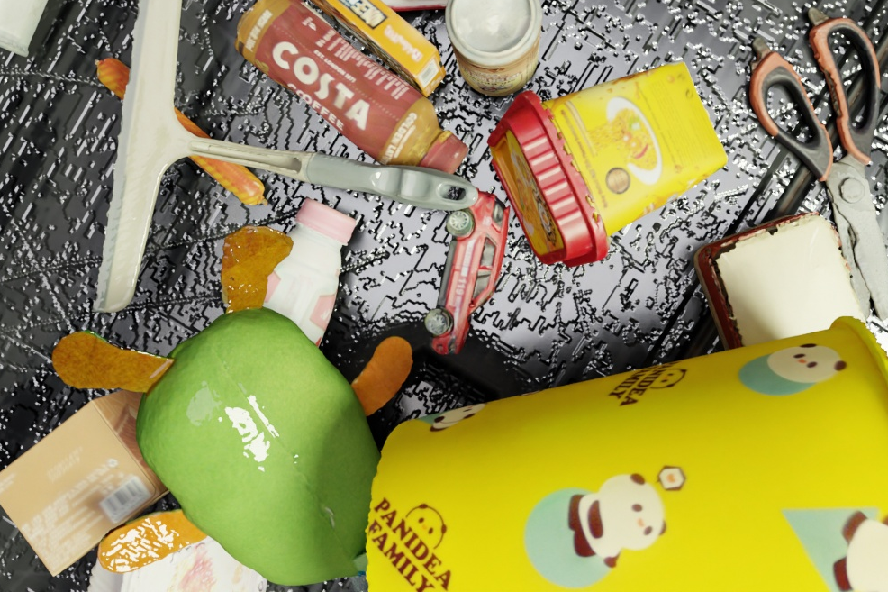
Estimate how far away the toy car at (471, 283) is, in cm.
58.1
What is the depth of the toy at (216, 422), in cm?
51.4
